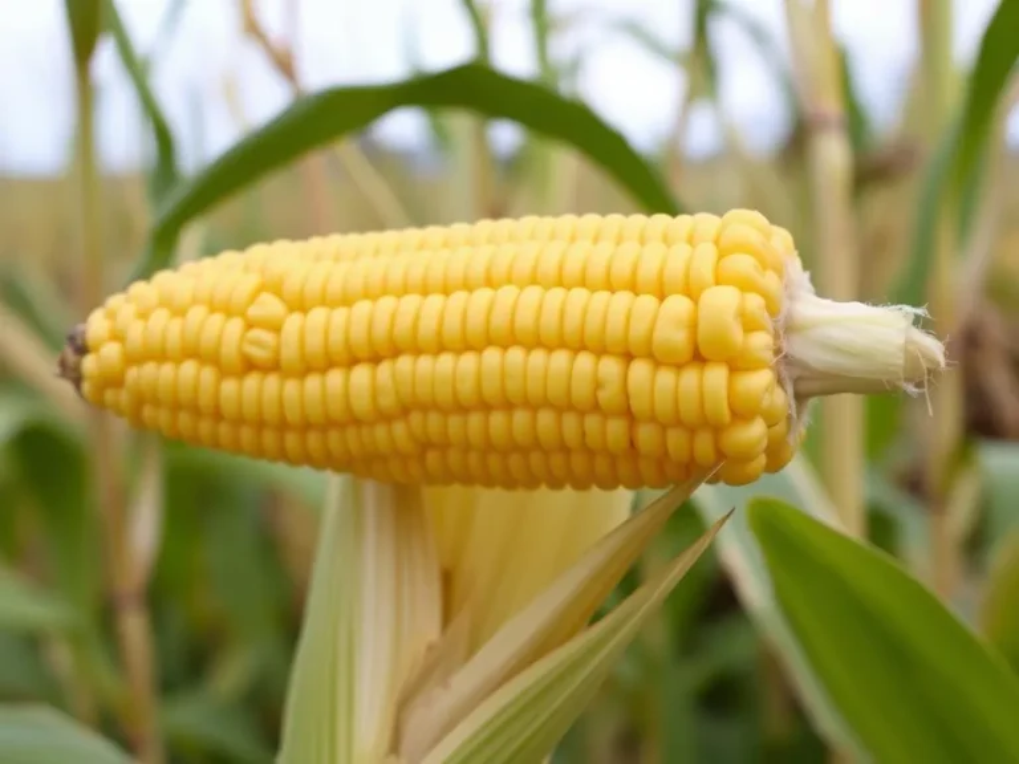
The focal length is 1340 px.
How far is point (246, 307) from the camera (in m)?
0.35
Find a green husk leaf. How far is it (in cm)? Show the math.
Position in the image: (536, 626)
Edge pixels: (401, 748), (701, 478)
Size in the image = sqrt((701 - 401)^2 + (748 - 478)^2) = 404 px
Actual size ≈ 10.4 cm
Distance from the camera = focal length * actual size / size in the image = 1340 * 10.4 / 404 = 34.5 cm
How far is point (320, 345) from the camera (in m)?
0.34
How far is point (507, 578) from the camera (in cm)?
38.7
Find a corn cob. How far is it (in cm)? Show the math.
Position in the image: (499, 349)
Edge pixels: (61, 356), (937, 349)
Size in the image = sqrt((937 - 61)^2 + (356 - 349)^2) = 876 px
Actual size ≈ 21.0 cm
Distance from the camera = focal length * actual size / size in the image = 1340 * 21.0 / 876 = 32.1 cm
